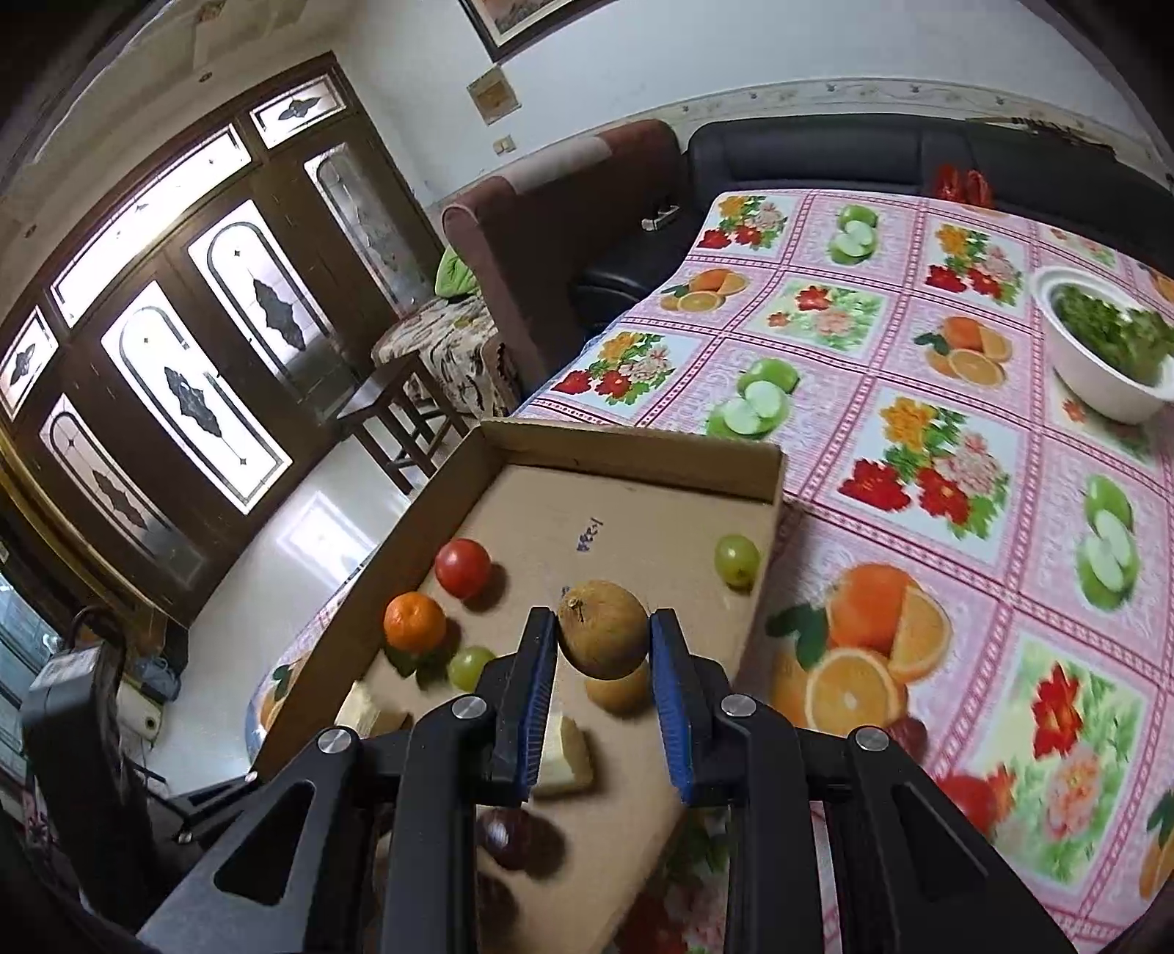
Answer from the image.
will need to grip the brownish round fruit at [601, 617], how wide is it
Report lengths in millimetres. 23 millimetres
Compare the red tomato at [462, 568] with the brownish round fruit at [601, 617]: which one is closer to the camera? The brownish round fruit
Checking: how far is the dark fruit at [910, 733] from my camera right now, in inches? 4.8 inches
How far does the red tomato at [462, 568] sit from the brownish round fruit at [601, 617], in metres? 0.137 metres
